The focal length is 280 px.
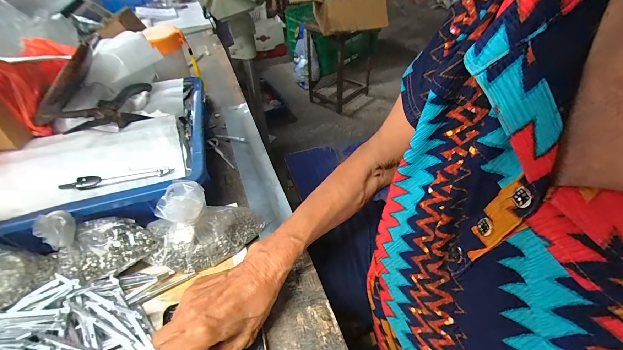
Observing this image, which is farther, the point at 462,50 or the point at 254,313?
the point at 254,313

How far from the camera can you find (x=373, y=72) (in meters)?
1.89

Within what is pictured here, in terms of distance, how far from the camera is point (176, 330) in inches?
9.01

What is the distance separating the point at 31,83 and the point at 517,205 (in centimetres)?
52.1

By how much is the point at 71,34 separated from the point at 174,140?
0.61 meters

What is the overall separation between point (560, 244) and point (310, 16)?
253.6 cm

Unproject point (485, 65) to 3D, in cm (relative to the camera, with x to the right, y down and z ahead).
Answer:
(9.7, -6.1, 15.4)

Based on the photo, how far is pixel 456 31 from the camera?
0.21 meters

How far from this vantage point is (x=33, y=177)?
313mm

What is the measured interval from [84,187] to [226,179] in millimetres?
171

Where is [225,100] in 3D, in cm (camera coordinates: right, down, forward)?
(-18.5, -15.9, 59.5)

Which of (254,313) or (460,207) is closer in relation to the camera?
(460,207)

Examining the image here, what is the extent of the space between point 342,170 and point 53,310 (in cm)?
33.7

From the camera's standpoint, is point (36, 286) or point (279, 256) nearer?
point (279, 256)

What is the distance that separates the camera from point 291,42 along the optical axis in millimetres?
2262

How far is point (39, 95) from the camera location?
0.35 m

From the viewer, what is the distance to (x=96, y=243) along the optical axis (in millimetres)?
302

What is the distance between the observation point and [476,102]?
20.6 cm

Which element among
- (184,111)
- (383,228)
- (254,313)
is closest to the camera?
(254,313)

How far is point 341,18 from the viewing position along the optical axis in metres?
1.20

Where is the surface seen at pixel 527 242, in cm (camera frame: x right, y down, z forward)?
(12.7, 3.9, 16.2)

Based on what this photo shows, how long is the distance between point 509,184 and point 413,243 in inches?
4.20

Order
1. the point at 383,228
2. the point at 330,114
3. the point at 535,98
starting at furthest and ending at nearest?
the point at 330,114 → the point at 383,228 → the point at 535,98
